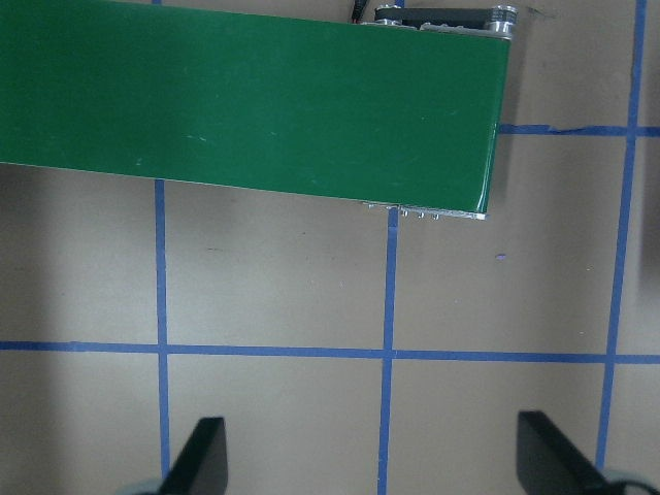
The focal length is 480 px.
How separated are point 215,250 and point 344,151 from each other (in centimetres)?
18.4

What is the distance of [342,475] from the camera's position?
0.538m

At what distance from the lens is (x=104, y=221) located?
1.660 feet

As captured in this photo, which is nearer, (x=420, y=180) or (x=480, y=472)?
(x=420, y=180)

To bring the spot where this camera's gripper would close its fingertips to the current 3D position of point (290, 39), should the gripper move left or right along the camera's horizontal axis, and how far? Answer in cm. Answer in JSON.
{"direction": "left", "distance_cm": 5.1}

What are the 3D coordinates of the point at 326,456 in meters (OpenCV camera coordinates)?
(-0.011, 0.239, 0.536)

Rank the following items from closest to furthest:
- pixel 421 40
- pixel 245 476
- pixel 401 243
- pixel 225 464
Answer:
1. pixel 225 464
2. pixel 421 40
3. pixel 401 243
4. pixel 245 476

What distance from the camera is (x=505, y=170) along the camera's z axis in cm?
49.3

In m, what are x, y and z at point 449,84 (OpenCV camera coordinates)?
(0.098, -0.140, 0.415)

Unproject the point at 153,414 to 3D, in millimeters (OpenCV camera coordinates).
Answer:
(-205, 190, 532)

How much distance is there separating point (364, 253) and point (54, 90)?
328 millimetres

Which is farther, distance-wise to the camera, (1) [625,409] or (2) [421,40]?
(1) [625,409]

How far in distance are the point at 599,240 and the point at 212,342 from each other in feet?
1.401

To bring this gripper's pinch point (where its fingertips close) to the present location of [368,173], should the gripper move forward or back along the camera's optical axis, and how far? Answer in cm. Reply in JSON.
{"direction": "forward", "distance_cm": 26.5}

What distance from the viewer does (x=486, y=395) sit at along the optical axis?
52.3 cm

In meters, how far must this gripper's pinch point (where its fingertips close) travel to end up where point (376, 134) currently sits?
0.306

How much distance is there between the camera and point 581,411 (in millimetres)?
524

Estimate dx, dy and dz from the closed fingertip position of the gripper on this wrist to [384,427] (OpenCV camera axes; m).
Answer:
(0.042, 0.144, 0.370)

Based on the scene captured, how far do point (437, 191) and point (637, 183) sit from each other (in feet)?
0.764

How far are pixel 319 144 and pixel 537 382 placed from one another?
0.350 metres

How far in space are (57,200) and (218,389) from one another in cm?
26.6

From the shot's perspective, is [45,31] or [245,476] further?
[245,476]

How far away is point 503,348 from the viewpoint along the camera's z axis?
51.7 cm

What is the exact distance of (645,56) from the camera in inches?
18.75

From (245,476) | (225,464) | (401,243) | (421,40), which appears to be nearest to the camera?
(225,464)

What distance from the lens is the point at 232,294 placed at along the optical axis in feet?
1.686

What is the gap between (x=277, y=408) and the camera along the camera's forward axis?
529 mm
